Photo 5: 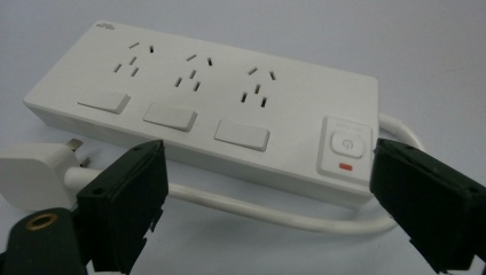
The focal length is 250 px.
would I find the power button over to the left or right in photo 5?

right

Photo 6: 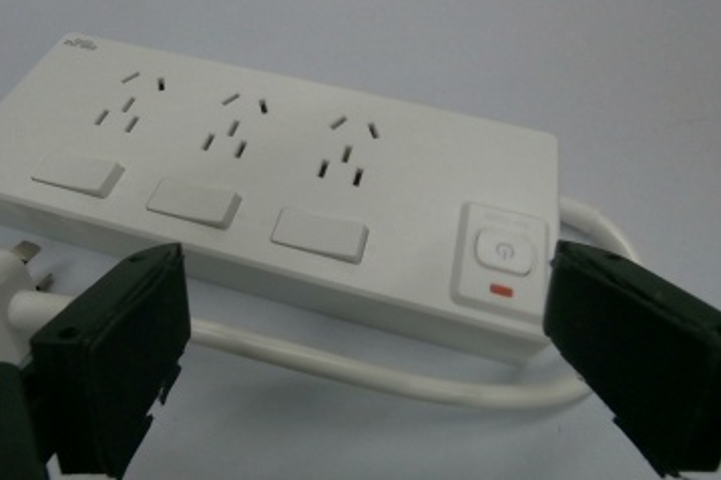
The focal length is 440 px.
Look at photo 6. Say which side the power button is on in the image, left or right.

right

